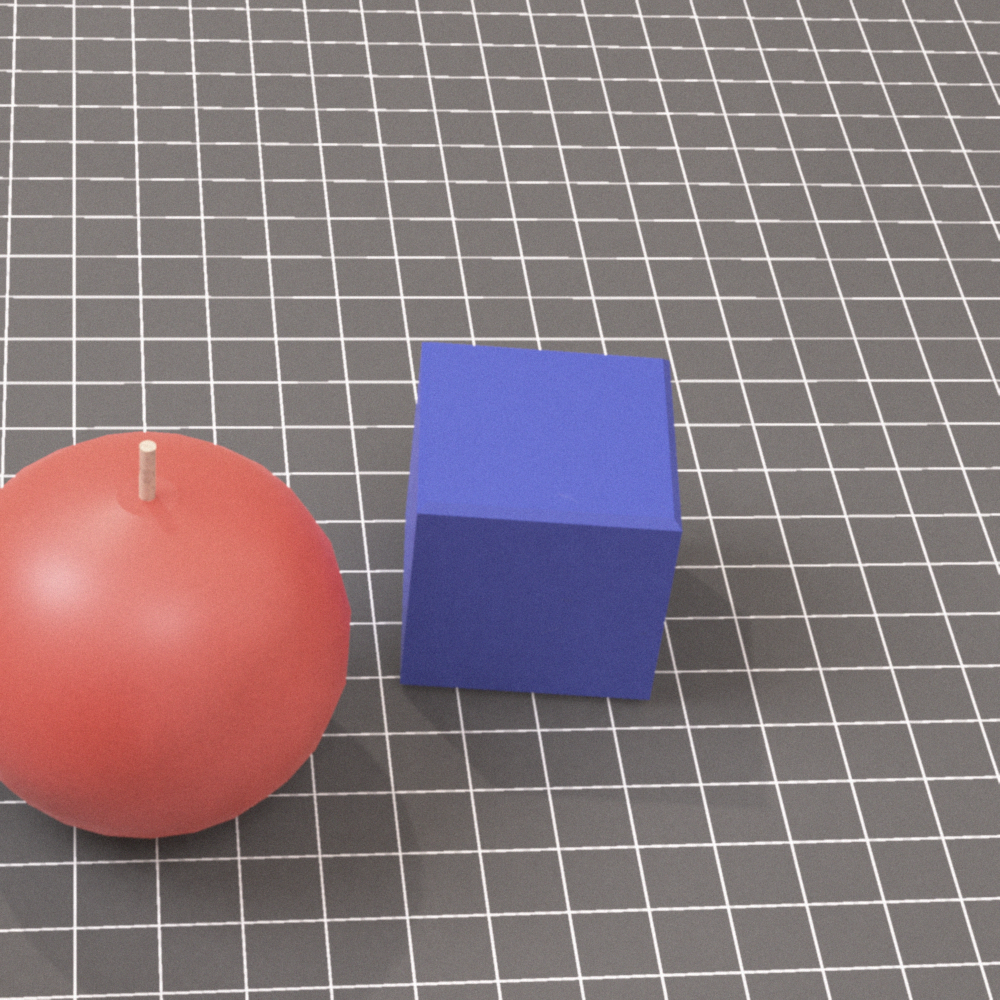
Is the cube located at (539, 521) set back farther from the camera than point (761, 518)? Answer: no
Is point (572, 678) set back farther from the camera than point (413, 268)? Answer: no
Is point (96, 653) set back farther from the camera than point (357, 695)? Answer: no
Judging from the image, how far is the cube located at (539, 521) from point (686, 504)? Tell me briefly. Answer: The segment joining the cube located at (539, 521) and point (686, 504) has a length of 7.5cm.
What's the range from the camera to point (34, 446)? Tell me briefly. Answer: Point (34, 446) is at a depth of 50.4cm.
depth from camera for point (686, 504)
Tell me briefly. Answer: Along the camera's viewing axis, point (686, 504) is 51.0cm out.
